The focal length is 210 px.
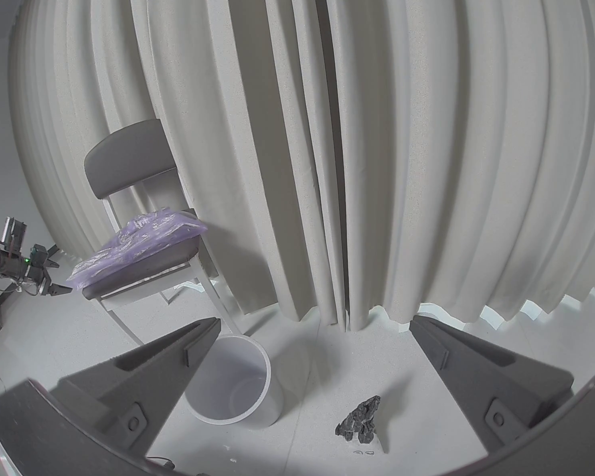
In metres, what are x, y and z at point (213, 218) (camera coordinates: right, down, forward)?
(-0.250, -0.055, 0.593)

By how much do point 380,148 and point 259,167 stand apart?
272 mm

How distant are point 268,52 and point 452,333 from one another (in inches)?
19.56

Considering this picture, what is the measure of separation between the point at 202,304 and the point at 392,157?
0.982 meters

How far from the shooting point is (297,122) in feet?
1.168

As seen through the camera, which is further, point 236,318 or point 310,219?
point 236,318

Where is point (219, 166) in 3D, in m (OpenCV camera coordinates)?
(-0.214, -0.191, 0.525)

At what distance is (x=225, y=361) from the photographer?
1.768ft

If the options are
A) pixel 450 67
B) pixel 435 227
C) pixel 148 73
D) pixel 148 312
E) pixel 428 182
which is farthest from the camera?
pixel 148 312

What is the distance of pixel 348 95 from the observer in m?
0.293

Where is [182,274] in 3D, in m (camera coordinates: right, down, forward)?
(-0.314, 0.102, 0.529)

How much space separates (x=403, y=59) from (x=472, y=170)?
29.0cm

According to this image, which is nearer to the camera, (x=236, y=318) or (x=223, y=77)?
(x=223, y=77)

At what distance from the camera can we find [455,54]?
224mm

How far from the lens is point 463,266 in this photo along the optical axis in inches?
19.46

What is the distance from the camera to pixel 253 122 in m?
0.386

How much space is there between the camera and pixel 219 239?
635 mm

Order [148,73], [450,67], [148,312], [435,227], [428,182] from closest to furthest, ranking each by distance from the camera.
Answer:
[450,67]
[428,182]
[435,227]
[148,73]
[148,312]

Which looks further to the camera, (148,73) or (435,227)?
(148,73)

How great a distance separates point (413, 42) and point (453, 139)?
0.206 meters

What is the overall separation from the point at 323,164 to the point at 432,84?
258 millimetres

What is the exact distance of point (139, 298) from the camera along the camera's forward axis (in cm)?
49.4

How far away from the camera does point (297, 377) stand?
60.8 centimetres
